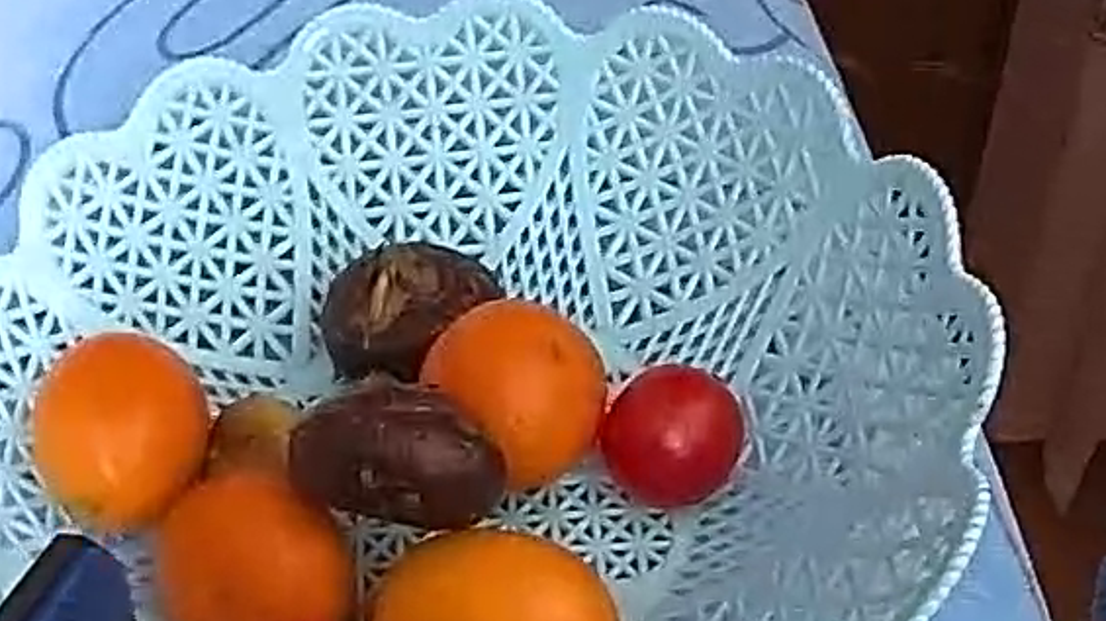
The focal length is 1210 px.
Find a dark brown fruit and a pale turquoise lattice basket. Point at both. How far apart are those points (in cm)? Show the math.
Dark brown fruit: at (392, 300), depth ≈ 26.0 cm
Pale turquoise lattice basket: at (686, 194), depth ≈ 28.6 cm
Offset across the image ≈ 7.0 cm
Depth offset = 28.6 − 26.0 = 2.6 cm
Distance = √(offset across the image² + depth offset²) = √(7.0² + 2.6²) = 7.5 cm
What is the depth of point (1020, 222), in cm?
98.7
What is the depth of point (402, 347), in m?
0.26
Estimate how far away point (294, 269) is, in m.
0.29
